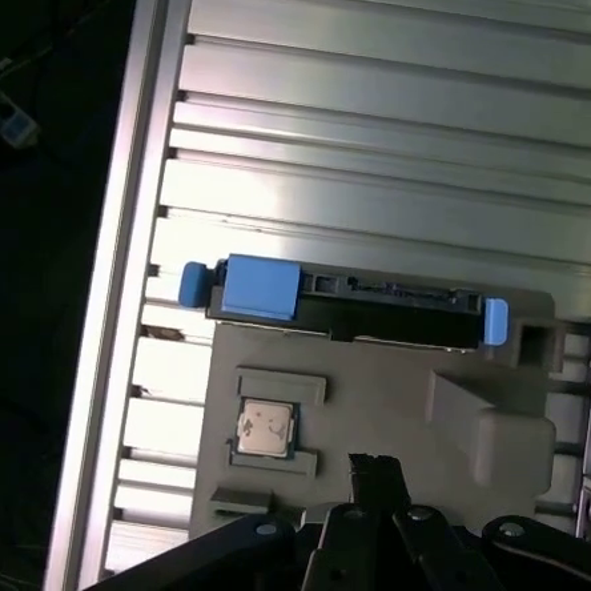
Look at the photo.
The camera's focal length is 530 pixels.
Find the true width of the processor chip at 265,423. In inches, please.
1.3

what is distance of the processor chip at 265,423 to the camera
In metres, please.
0.324

